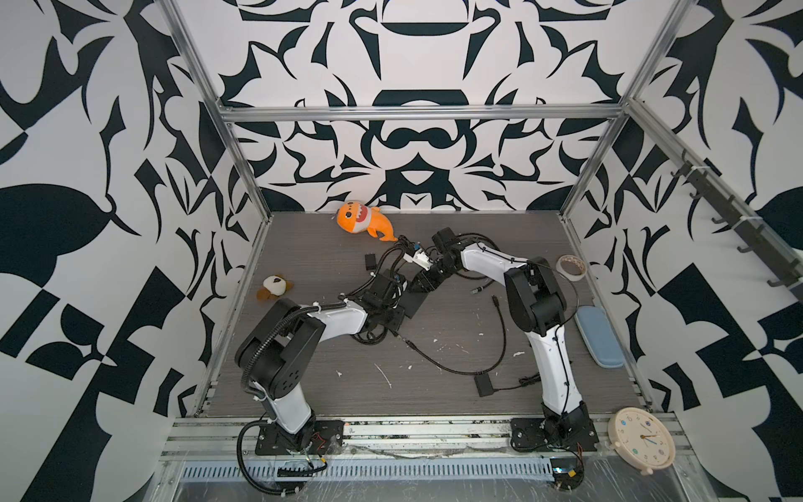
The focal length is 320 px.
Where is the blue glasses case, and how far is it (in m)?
(600, 337), 0.899 m
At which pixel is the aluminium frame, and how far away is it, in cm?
(654, 418), 75.3 cm
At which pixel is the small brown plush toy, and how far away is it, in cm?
(274, 285), 99.7 cm
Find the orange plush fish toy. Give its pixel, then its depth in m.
(354, 217), 1.106 m
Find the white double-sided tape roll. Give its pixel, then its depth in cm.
(572, 268), 107.8 cm
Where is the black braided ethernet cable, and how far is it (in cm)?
(414, 348), 89.7 cm
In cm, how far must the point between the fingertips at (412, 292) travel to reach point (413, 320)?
9.0
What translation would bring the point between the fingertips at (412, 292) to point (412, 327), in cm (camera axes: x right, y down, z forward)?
-0.2, 9.5, -6.5
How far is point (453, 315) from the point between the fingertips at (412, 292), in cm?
14.4
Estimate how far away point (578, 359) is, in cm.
87.8
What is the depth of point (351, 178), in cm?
116.9
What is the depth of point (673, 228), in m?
0.80
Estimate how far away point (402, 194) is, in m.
1.24
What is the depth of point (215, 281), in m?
0.97
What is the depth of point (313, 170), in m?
1.15
